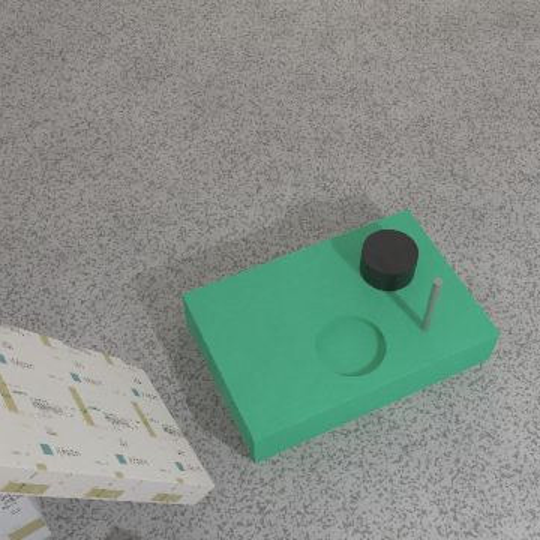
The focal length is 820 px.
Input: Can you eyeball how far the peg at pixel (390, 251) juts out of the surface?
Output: 2 centimetres.
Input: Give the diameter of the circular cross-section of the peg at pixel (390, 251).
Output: 5 centimetres.
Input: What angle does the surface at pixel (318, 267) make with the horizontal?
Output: 0°.
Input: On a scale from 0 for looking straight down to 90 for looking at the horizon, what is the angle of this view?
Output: 36°.
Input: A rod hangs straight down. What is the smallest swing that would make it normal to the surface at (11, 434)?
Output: 59°.
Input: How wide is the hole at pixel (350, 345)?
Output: 5 centimetres.
